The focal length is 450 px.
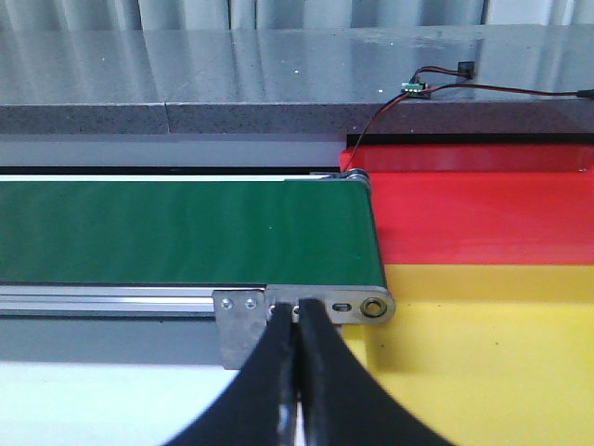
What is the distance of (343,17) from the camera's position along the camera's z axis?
1027 mm

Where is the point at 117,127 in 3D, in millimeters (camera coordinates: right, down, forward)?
(-229, -107, 573)

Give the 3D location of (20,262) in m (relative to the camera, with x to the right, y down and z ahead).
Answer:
(-0.199, 0.035, 0.327)

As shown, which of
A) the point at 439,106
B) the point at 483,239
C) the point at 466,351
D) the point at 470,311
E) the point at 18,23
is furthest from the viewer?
the point at 18,23

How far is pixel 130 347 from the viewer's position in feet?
1.15

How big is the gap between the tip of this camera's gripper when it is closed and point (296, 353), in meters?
0.03

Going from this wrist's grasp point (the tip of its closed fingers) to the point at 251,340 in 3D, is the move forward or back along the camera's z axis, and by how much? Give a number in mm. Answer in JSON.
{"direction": "forward", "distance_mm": 191}

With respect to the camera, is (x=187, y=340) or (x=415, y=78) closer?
(x=187, y=340)

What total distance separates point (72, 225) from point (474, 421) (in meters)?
0.32

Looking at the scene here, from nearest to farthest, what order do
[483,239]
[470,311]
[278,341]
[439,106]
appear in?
[278,341], [470,311], [483,239], [439,106]

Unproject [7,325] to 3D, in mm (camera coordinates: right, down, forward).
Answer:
(-243, 93, 380)

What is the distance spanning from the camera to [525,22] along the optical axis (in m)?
1.00

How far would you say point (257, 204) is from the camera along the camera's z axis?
38.0 centimetres

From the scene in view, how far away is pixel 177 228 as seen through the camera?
0.36 m

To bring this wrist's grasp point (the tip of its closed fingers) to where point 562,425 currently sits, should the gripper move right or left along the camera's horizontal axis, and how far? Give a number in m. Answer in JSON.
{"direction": "right", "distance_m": 0.153}

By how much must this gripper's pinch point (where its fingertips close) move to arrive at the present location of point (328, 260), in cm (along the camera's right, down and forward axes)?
(1.8, 0.0, 19.1)

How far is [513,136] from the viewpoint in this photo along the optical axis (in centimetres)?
53.4

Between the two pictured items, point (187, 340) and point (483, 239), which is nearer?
point (187, 340)

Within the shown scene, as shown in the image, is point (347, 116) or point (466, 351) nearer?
point (466, 351)

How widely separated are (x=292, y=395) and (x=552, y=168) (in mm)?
556

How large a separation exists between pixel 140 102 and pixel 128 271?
30.9cm

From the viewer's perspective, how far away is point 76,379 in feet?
1.06

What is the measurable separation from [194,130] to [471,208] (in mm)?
337

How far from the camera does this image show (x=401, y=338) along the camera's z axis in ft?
1.09

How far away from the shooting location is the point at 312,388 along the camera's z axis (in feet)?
0.26

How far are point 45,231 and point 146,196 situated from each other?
8.2 cm

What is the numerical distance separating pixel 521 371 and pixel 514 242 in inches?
6.30
